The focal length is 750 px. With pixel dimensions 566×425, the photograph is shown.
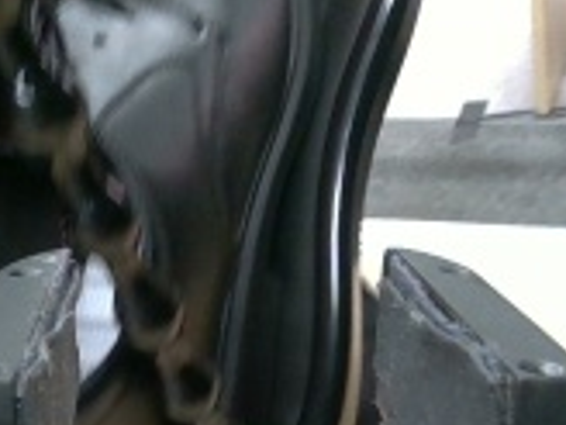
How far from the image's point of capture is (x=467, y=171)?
1.568 meters

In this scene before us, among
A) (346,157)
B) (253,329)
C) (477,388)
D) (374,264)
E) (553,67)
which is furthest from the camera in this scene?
(553,67)

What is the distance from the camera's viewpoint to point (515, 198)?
146.8 cm

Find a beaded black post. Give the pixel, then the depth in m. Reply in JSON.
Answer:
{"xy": [129, 271], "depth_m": 0.157}

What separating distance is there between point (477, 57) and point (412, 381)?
6.059 feet

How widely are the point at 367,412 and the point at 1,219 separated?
207 millimetres

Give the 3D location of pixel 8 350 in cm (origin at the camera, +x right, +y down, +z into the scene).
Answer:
(-2.8, 1.4, 7.2)

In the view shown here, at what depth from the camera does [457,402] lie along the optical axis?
0.270ft

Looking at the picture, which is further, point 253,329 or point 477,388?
point 253,329

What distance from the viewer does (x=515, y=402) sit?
7.3cm

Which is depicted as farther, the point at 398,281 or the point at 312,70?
the point at 312,70

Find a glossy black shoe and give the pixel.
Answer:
[198,46]

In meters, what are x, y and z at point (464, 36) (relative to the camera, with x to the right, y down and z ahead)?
(0.425, -0.421, 1.936)

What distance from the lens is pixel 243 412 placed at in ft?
0.740

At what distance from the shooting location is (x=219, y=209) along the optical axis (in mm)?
234

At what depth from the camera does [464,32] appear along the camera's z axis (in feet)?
6.409

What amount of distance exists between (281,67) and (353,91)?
0.084 ft

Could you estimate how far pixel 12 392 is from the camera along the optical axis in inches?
2.64

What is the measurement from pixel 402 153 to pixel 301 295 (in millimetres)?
1450
